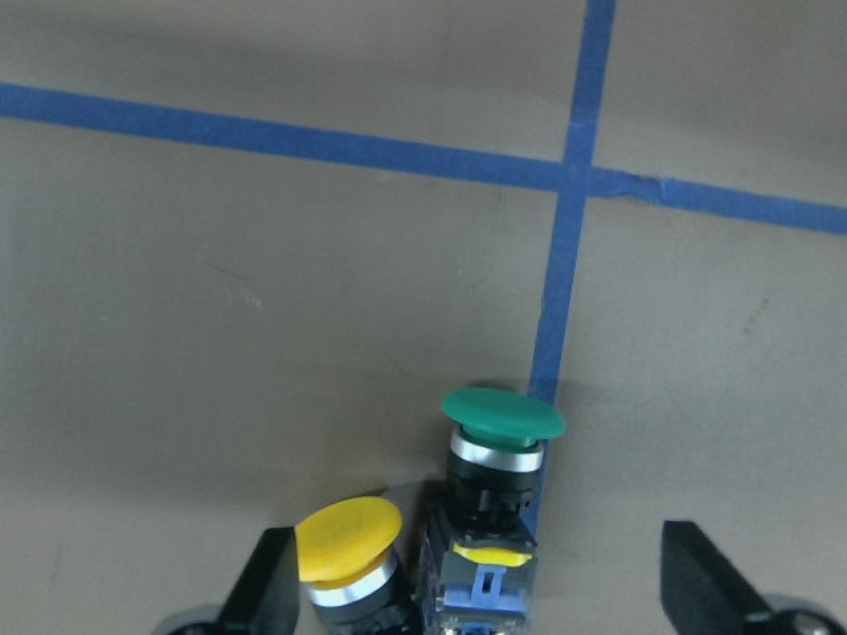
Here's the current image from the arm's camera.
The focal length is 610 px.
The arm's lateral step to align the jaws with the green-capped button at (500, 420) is 0.9 centimetres to the right.
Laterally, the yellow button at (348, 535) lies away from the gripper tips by 3.6 centimetres to the left.
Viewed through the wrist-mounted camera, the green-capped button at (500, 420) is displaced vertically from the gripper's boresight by 2.6 centimetres up.
